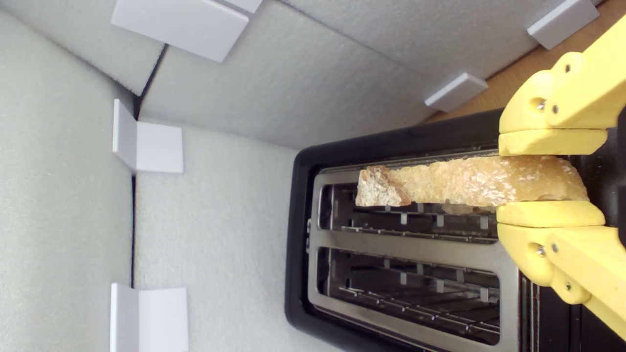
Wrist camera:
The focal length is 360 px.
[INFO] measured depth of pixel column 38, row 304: 0.269 meters
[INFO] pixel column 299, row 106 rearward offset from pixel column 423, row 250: 0.221 meters
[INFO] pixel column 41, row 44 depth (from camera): 0.358 meters
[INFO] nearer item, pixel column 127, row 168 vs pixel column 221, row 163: pixel column 127, row 168
